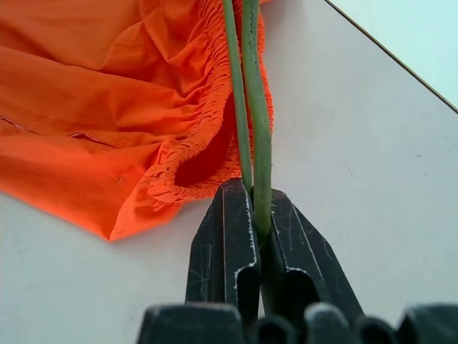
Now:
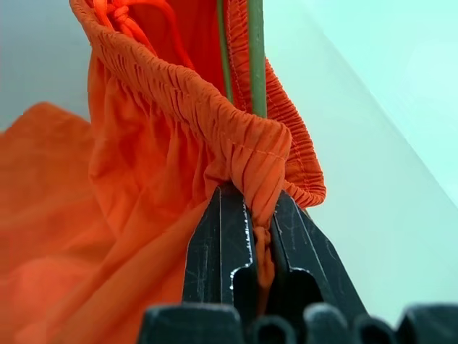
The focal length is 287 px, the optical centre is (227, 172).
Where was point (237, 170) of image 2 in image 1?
moved
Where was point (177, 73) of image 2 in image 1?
moved
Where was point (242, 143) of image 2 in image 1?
moved
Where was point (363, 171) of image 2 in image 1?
out of view
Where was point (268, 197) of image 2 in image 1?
moved
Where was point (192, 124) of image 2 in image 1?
moved
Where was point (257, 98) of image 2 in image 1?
moved
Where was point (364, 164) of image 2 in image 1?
out of view
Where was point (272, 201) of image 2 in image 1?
moved
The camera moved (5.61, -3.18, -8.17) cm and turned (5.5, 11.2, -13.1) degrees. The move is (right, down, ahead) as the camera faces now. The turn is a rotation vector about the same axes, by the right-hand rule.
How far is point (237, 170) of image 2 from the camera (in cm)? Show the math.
Match in image 1: it moved, so can't triangulate
Depth by eye ≈ 7.5 cm
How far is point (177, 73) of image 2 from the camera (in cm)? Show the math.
Match in image 1: it moved, so can't triangulate
Depth by eye ≈ 9.6 cm
